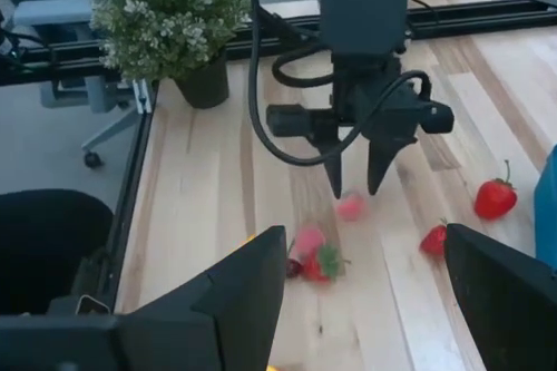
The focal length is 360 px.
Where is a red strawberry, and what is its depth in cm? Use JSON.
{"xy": [495, 202], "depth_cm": 39.4}
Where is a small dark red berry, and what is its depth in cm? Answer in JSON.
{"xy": [294, 267], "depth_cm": 35.8}
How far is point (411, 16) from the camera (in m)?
0.658
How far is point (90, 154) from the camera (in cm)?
163.6
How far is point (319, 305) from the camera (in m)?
0.353
